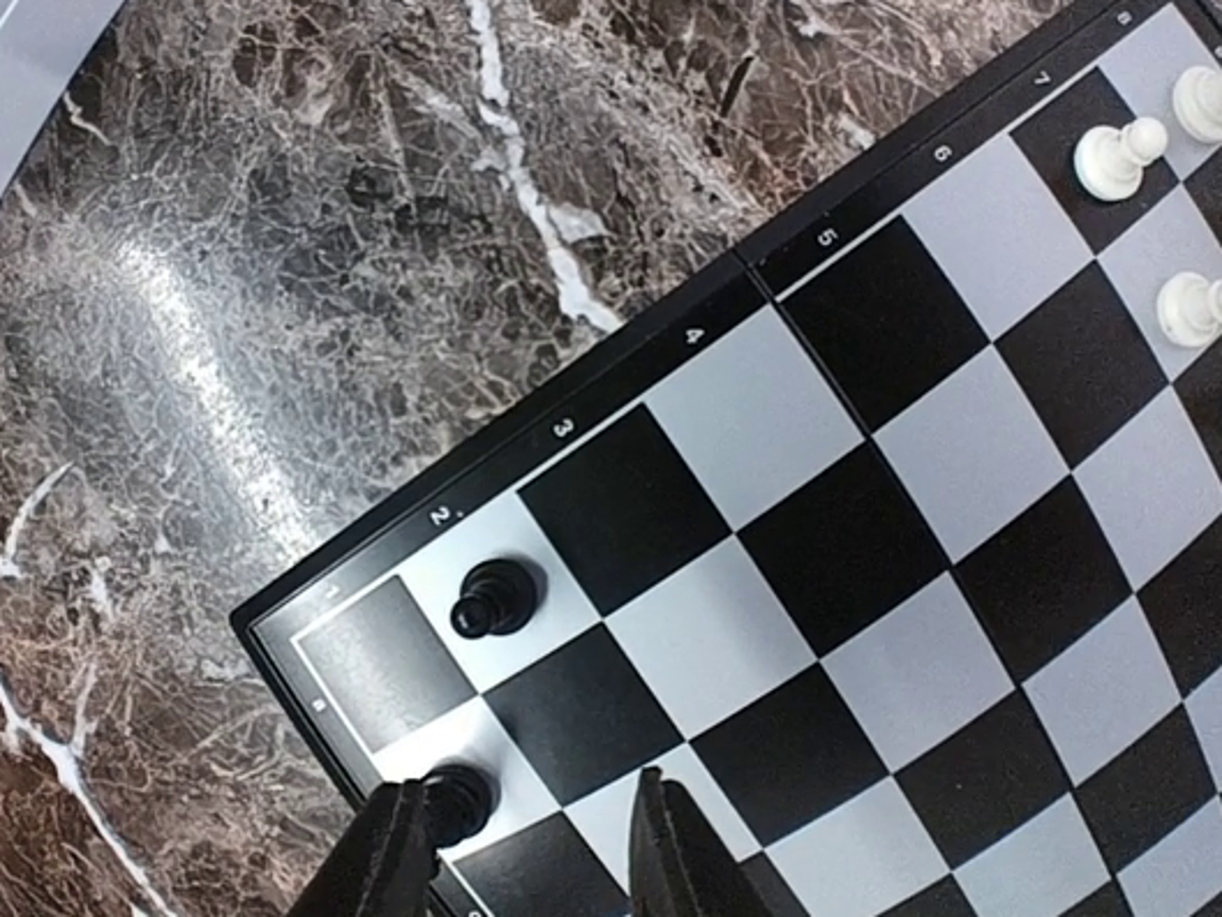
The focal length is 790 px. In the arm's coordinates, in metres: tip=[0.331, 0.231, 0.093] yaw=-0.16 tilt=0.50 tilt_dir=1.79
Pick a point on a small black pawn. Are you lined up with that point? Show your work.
Small black pawn: pixel (497, 592)
Where the gripper would land: (592, 675)
Gap right in the image ≈ -0.017 m
Gap up in the image ≈ 0.019 m
Image right, in the arm's axes = (cos(yaw), sin(yaw)) = (cos(-0.16), sin(-0.16)) = (0.987, -0.159)
Image up, in the arm's axes = (-sin(yaw), cos(yaw)) = (0.159, 0.987)
Move = gap right × image right + gap up × image up = -0.017 × (0.987, -0.159) + 0.019 × (0.159, 0.987) = (-0.014, 0.021) m
Target = tip + move = (0.331, 0.231) + (-0.014, 0.021) = (0.317, 0.252) m
Distance to move = √((-0.014)² + 0.021²) = 0.025 m
Lined up (within 0.02 m)? 0.025 ≥ 0.02, so no
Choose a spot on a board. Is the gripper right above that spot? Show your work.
Board: pixel (904, 546)
Where the gripper would land: (592, 675)
Gap right in the image ≈ 0.063 m
Gap up in the image ≈ 0.026 m
Image right, in the arm's axes = (cos(yaw), sin(yaw)) = (cos(-0.16), sin(-0.16)) = (0.987, -0.159)
Image up, in the arm's axes = (-sin(yaw), cos(yaw)) = (0.159, 0.987)
Move = gap right × image right + gap up × image up = 0.063 × (0.987, -0.159) + 0.026 × (0.159, 0.987) = (0.066, 0.016) m
Target = tip + move = (0.331, 0.231) + (0.066, 0.016) = (0.397, 0.247) m
Distance to move = √(0.066² + 0.016²) = 0.068 m
Lined up (within 0.02 m)? 0.068 ≥ 0.02, so no
